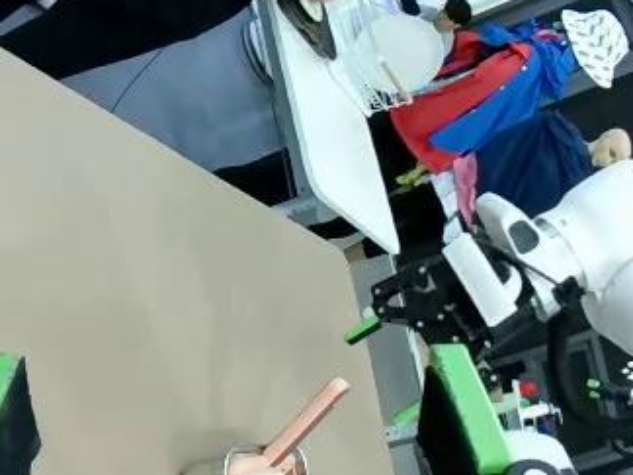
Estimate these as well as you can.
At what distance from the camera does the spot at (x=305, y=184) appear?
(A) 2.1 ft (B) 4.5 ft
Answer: (B) 4.5 ft
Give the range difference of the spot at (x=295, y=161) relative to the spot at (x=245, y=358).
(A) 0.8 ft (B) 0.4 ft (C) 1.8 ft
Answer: (C) 1.8 ft
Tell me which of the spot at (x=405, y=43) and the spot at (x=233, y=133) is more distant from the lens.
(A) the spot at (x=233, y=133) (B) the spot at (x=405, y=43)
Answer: (A) the spot at (x=233, y=133)
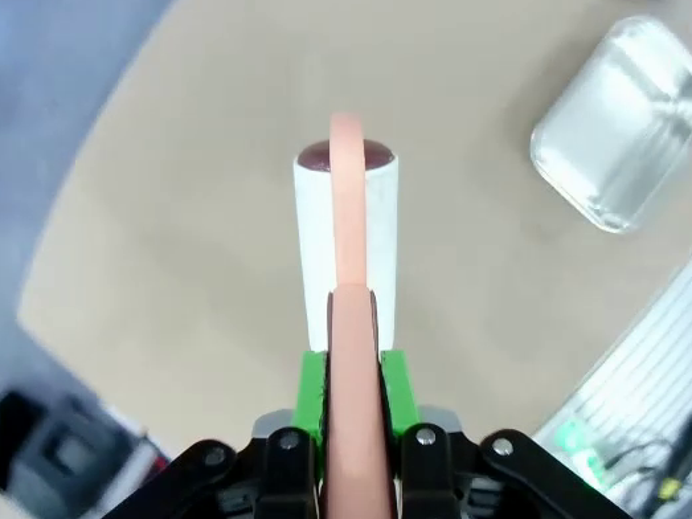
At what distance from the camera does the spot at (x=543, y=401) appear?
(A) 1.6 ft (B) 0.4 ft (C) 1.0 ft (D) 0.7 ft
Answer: (A) 1.6 ft
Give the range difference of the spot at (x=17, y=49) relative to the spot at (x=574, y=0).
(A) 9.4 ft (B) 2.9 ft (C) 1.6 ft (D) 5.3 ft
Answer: (B) 2.9 ft
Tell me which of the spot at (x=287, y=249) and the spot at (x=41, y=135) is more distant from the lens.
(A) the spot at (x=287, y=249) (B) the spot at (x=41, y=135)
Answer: (B) the spot at (x=41, y=135)
